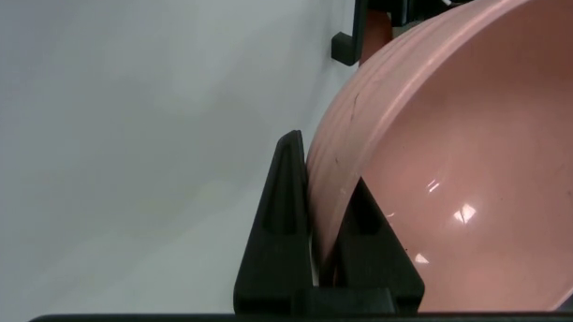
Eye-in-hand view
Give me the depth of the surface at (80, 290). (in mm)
~172 mm

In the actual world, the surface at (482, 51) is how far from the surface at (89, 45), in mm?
~141 mm

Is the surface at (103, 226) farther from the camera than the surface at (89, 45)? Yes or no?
Yes

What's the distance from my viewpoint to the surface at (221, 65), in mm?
~153 mm

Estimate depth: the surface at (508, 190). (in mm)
~149 mm

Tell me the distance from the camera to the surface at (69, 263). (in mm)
~155 mm

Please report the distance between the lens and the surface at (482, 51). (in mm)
~114 mm

